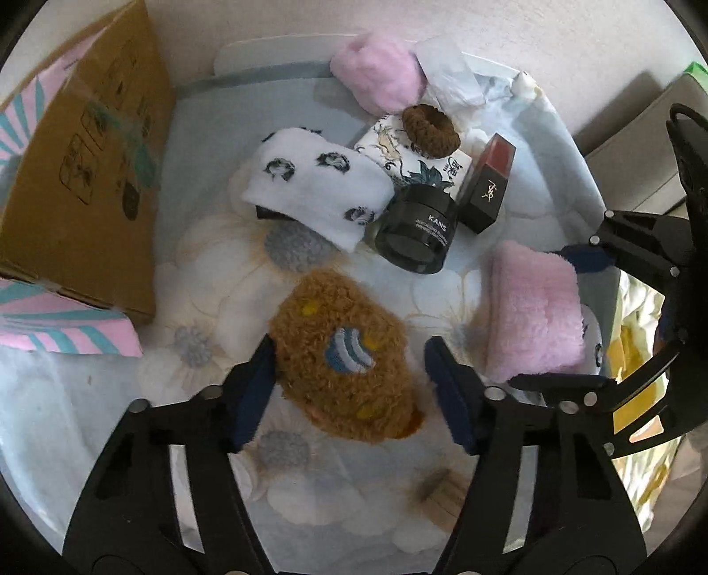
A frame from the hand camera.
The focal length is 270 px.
The brown fuzzy sock at pixel (345,362) is roughly 55 mm across.
The camera is separated from the white panda-print sock at pixel (314,194) by 126 mm.
Checking the blue floral cloth against the brown fuzzy sock at pixel (345,362), the farther from the camera turns out to be the blue floral cloth.
